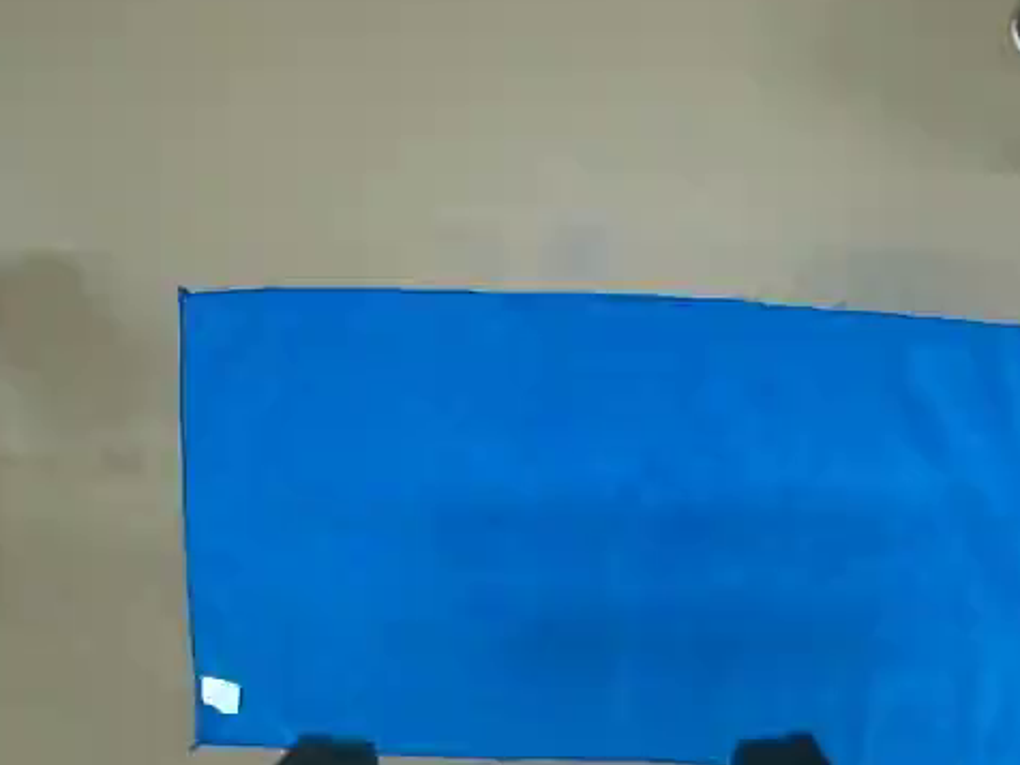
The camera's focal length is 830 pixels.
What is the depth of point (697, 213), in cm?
56.6
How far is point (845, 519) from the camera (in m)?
0.59
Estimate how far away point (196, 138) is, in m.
0.57
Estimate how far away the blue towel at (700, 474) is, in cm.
61.1
